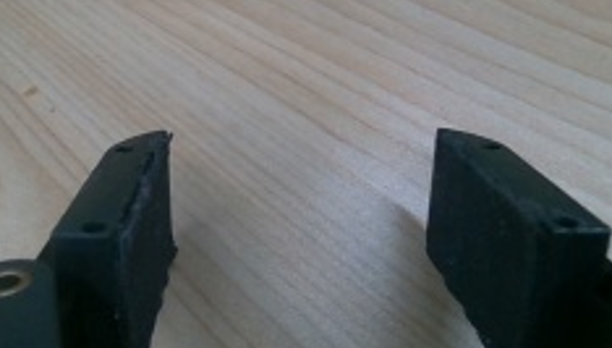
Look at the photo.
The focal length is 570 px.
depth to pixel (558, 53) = 138 mm
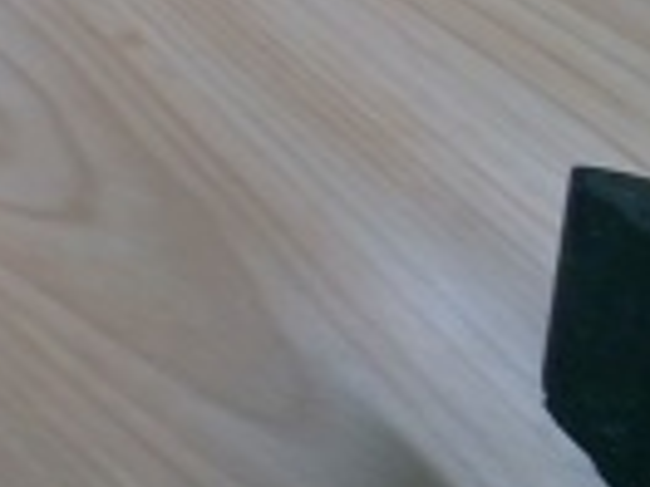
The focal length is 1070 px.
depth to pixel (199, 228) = 134 mm
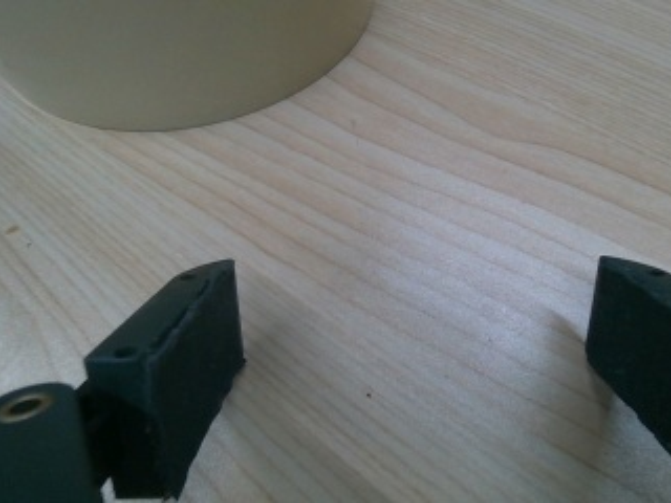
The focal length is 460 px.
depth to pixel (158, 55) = 117 mm
